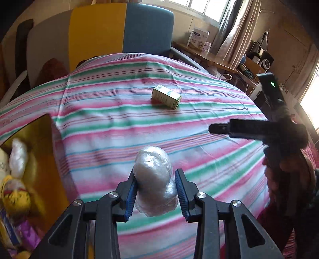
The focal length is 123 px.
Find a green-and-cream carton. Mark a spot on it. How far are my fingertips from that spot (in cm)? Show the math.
Where the fingertips would meet: at (156, 170), depth ≈ 13.1 cm
Green-and-cream carton: at (166, 97), depth ≈ 29.1 cm
Forward = object depth - fingertip depth = 29.1 - 13.1 = 16.0 cm
Right of the fingertips ≈ 2.4 cm
Down from the fingertips ≈ -13.9 cm
Straight-line distance = √(forward² + right² + down²) = √(16.0² + 2.4² + (-13.9)²) = 21.3 cm
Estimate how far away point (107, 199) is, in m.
0.070
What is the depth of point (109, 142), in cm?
20.6
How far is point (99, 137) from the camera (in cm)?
20.7
